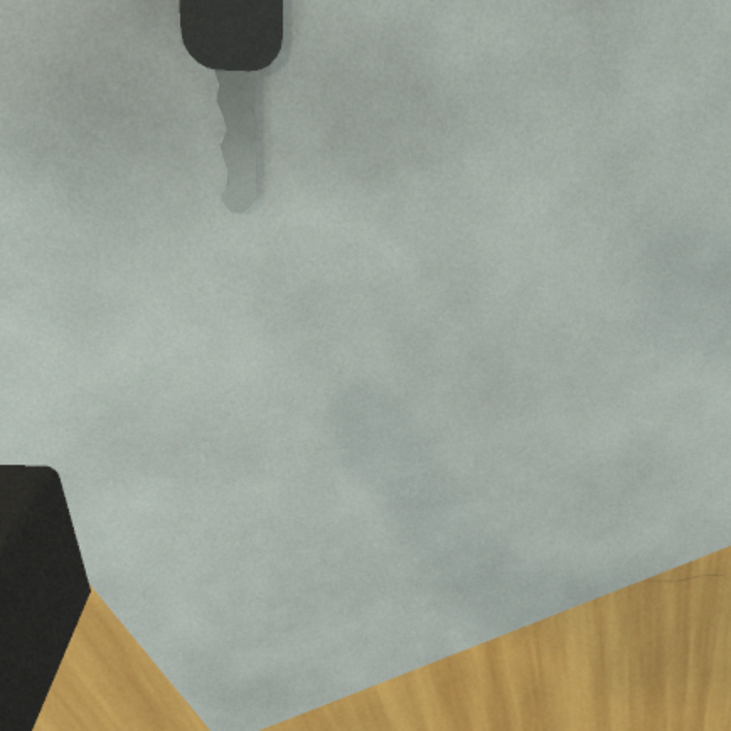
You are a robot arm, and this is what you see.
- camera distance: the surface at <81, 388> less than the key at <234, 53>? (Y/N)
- N
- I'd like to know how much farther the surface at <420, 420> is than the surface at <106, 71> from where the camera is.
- about 6.6 cm
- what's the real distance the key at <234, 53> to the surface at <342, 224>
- about 4.7 cm
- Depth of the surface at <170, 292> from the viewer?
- about 17.8 cm
